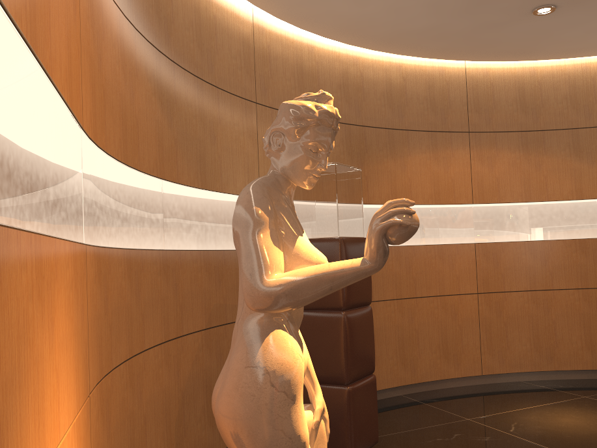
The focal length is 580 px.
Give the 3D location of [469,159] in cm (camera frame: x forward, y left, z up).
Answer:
(594, -176, 67)

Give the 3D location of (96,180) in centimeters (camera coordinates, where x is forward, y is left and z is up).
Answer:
(229, 80, 17)

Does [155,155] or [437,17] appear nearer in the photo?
[155,155]

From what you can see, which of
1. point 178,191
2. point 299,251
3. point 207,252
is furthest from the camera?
point 207,252

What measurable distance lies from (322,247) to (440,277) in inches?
91.7

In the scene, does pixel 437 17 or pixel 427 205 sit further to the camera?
pixel 427 205

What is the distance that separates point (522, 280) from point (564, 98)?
1.96 m

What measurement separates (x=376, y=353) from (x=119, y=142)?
3489mm

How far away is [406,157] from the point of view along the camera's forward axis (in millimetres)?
5719

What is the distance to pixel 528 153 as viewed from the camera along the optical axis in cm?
601

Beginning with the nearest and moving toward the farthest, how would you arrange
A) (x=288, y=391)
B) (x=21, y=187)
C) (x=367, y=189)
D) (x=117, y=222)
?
1. (x=21, y=187)
2. (x=288, y=391)
3. (x=117, y=222)
4. (x=367, y=189)

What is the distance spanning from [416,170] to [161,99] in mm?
3122

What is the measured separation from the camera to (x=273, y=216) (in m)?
1.45

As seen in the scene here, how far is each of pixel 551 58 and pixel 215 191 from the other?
13.1 feet

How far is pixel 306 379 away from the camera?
70.4 inches

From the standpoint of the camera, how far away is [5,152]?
3.48ft

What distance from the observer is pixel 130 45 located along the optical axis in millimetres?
2941

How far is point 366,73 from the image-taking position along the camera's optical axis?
556cm

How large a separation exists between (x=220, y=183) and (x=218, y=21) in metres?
1.17

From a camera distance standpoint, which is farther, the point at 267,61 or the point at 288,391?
the point at 267,61

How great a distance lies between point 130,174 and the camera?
286cm

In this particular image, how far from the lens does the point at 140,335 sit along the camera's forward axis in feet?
9.43

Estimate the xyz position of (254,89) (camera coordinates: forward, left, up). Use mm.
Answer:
(4543, 341, 1052)
